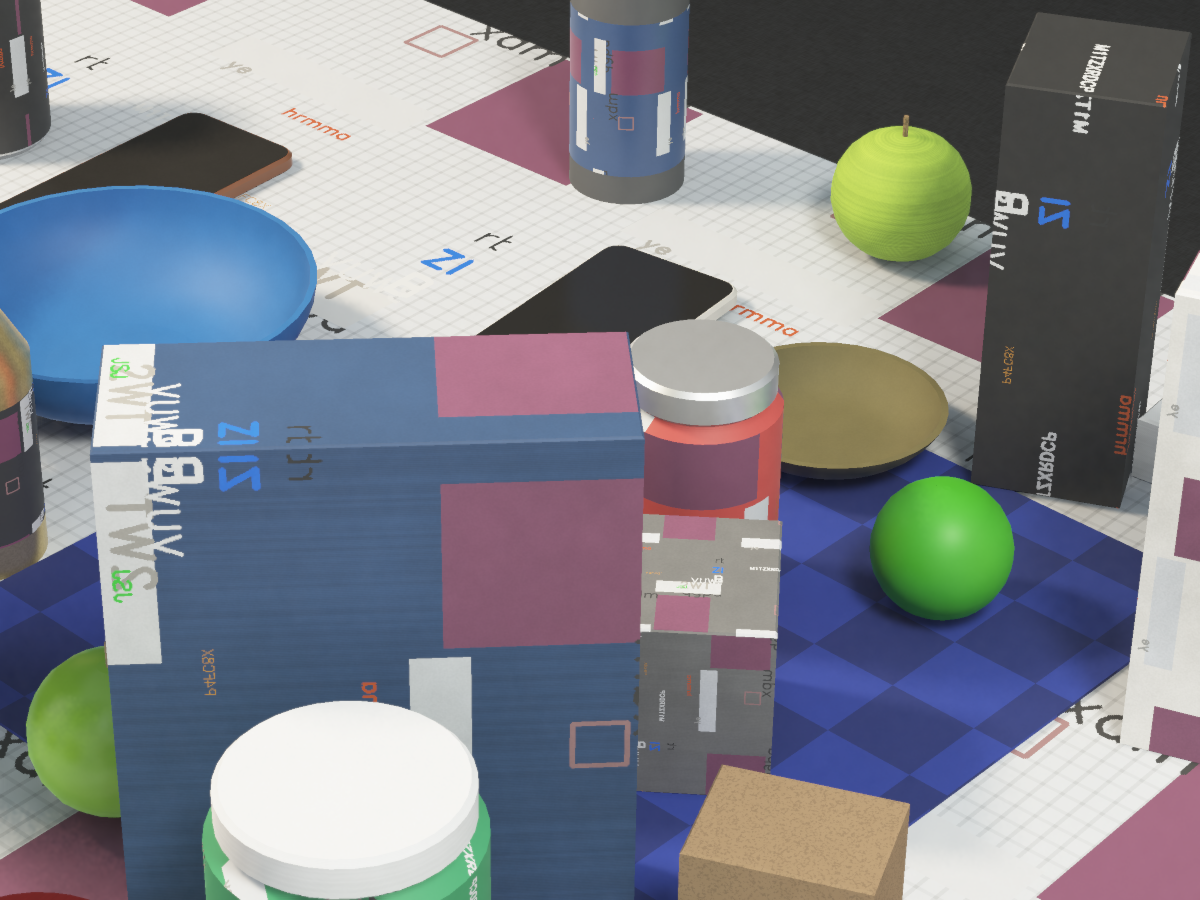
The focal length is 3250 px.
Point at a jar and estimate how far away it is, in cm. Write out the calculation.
Pixel: (347, 810)
Endpoints: (211, 800), (482, 800)
Span in pixels = 482 - 211 = 271 px
Actual span ≈ 7.9 cm
Depth = focal length * actual span / span in pixels = 3250 * 7.9 / 271 = 94.7 cm
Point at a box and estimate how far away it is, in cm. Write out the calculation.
Pixel: (1077, 255)
Endpoints: (1046, 495), (1103, 21)
Span in pixels = sqrt((1103 - 1046)^2 + (495 - 21)^2) = 477 px
Actual span ≈ 19.9 cm
Depth = focal length * actual span / span in pixels = 3250 * 19.9 / 477 = 135.6 cm
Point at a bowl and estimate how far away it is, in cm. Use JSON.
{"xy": [854, 410], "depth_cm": 141.3}
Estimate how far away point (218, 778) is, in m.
0.959
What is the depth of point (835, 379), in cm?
142.4
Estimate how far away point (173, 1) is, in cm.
177.1
